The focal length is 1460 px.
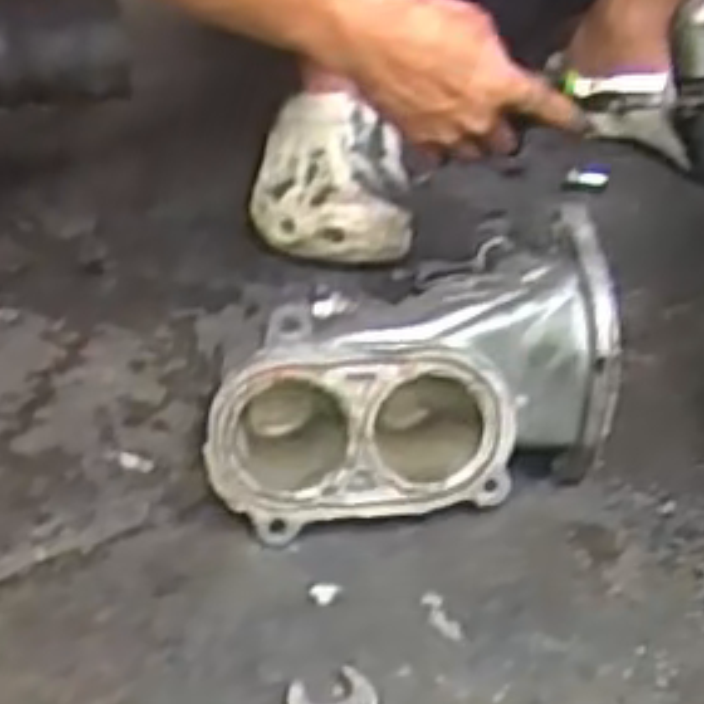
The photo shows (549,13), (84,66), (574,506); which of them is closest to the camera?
(574,506)

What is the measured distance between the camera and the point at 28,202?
107.1 centimetres

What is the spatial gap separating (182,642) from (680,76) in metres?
0.438

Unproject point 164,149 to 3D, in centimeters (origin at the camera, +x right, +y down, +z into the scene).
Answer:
(-14.6, -15.8, 114.8)

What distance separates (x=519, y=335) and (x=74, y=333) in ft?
1.019

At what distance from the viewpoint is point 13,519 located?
79.9cm

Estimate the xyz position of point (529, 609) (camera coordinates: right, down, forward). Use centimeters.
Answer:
(9.2, 13.4, 75.2)

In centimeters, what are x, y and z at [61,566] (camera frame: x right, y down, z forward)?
(-15.4, 11.4, 77.9)

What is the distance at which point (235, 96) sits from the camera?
1200 millimetres

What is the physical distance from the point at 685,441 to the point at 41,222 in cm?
48.1

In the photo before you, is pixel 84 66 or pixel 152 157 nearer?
pixel 84 66

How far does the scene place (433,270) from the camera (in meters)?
0.862

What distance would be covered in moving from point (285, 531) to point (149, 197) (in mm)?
371

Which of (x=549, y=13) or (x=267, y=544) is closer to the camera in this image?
(x=267, y=544)

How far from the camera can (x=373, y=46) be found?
0.789 meters

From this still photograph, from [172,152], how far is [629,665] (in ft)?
1.915

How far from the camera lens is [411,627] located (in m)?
0.742

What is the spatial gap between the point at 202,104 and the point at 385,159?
0.246 meters

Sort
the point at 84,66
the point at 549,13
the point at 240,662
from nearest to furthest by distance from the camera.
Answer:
the point at 240,662, the point at 84,66, the point at 549,13

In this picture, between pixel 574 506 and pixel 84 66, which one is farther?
pixel 84 66

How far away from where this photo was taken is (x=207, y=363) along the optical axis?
91.6 cm

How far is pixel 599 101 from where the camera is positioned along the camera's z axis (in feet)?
2.792

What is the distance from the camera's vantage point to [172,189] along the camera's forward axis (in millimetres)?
1074
